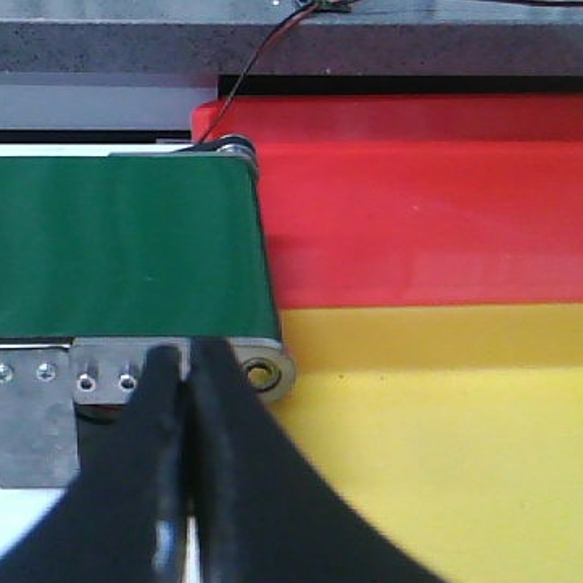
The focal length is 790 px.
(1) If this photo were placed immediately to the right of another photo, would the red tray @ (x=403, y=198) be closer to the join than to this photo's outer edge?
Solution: No
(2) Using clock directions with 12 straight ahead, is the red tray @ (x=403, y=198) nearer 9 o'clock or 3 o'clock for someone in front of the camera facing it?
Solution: 9 o'clock
